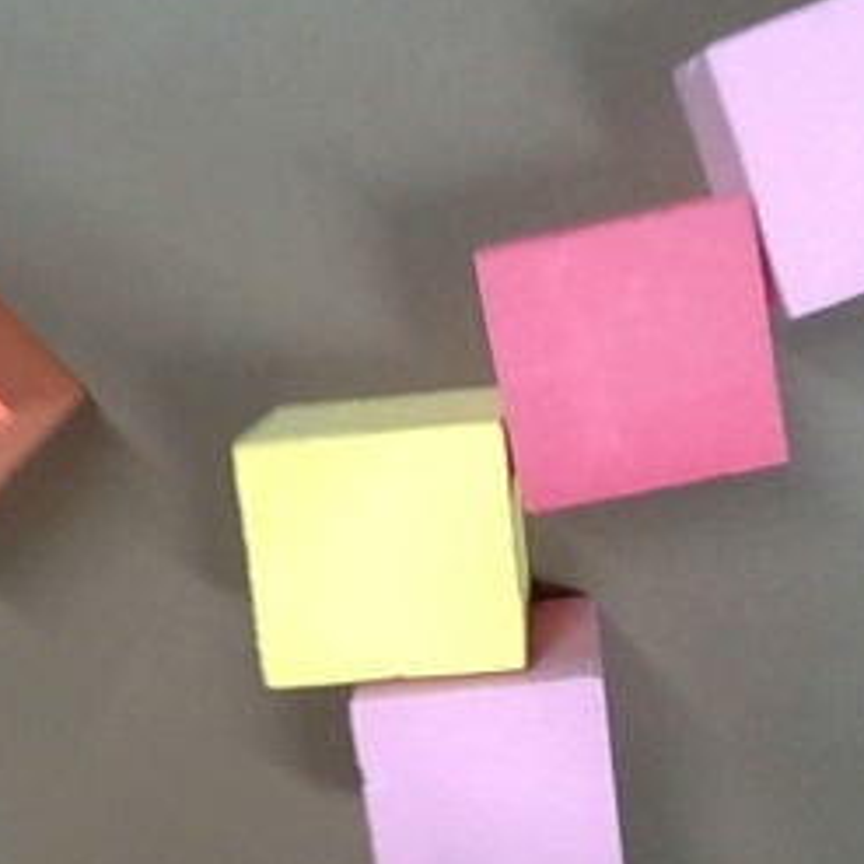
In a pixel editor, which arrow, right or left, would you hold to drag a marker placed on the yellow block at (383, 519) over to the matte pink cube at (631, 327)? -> right
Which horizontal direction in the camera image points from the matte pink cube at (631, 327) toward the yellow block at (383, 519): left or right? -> left
